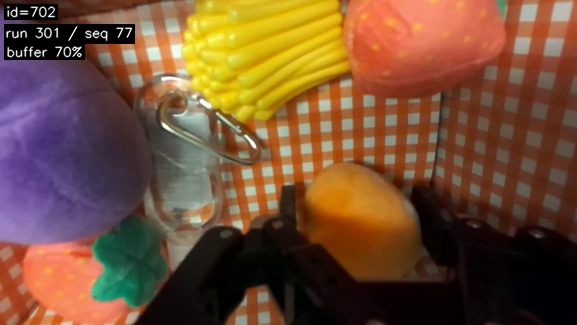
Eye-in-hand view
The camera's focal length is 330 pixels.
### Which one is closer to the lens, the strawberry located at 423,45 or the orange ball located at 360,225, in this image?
Should be the strawberry.

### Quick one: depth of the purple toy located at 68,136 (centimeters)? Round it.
Maybe 12 centimetres.

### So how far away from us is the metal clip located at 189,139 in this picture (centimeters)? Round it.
It's roughly 15 centimetres from the lens.

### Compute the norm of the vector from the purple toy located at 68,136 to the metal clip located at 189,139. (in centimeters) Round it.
I'd say 5 centimetres.

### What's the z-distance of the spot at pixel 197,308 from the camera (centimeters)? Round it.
The camera is 8 centimetres from the spot at pixel 197,308.

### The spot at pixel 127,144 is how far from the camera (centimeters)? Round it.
Maybe 14 centimetres.

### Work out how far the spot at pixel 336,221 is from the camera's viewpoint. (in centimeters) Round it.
That's 14 centimetres.

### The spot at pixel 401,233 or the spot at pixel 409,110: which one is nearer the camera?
Looks like the spot at pixel 401,233.

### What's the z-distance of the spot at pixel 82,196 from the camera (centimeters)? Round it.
The depth is 12 centimetres.

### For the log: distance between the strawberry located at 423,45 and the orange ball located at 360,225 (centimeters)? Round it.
That's roughly 7 centimetres.

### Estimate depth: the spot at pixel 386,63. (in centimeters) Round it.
The spot at pixel 386,63 sits about 11 centimetres away.

